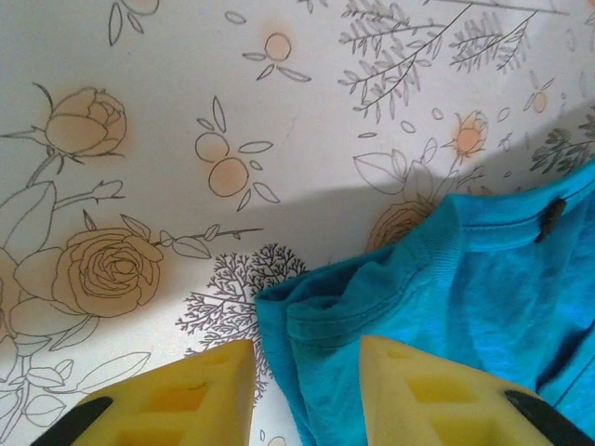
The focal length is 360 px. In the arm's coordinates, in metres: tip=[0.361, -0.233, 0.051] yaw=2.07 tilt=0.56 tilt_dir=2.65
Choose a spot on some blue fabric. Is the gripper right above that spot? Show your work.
Blue fabric: pixel (488, 299)
Spot straight below the gripper: (282, 332)
Offset right in the picture ≈ 0.092 m
Offset up in the picture ≈ -0.007 m, ignoring height (the point only appears above the landing spot because of the viewpoint)
Picture right, in the arm's axes = (cos(yaw), sin(yaw)) = (cos(2.07), sin(2.07)) = (-0.479, 0.878)
Picture up, in the arm's axes = (-sin(yaw), cos(yaw)) = (-0.878, -0.479)
Move = offset right * picture right + offset up * picture up = 0.092 * (-0.479, 0.878) + (-0.007) * (-0.878, -0.479) = (-0.038, 0.084) m
New position = tip + move = (0.361, -0.233) + (-0.038, 0.084) = (0.323, -0.149) m
Length of the move = sqrt((-0.038)^2 + 0.084^2) = 0.092 m
Lined up (within 0.02 m)? 0.092 >= 0.02, so no
